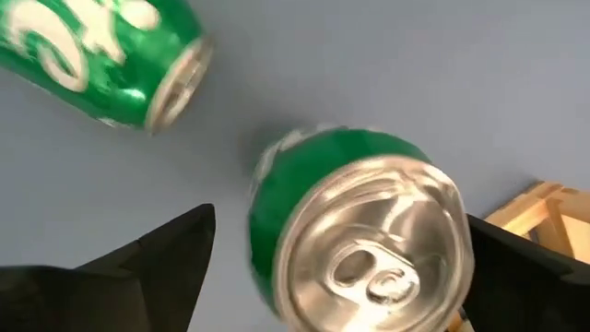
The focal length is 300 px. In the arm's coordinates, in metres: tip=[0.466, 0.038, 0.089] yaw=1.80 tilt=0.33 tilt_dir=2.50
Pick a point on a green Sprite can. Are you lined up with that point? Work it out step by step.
Green Sprite can: pixel (361, 252)
Spot straight below the gripper: (326, 218)
Offset right in the picture ≈ -0.002 m
Offset up in the picture ≈ 0.001 m
Picture right, in the arm's axes = (cos(yaw), sin(yaw)) = (cos(1.80), sin(1.80)) = (-0.227, 0.974)
Picture up, in the arm's axes = (-sin(yaw), cos(yaw)) = (-0.974, -0.227)
Move = offset right × picture right + offset up × picture up = -0.002 × (-0.227, 0.974) + 0.001 × (-0.974, -0.227) = (-0.001, -0.002) m
Goal = tip + move = (0.466, 0.038) + (-0.001, -0.002) = (0.465, 0.036) m
Length of the move = √((-0.001)² + (-0.002)²) = 0.002 m
Lined up (within 0.02 m)? 0.002 < 0.02, so yes
